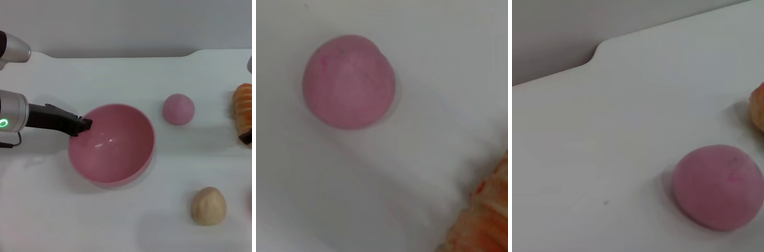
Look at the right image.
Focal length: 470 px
| depth at the small solid pink dome at <720, 187> | 13 in. |
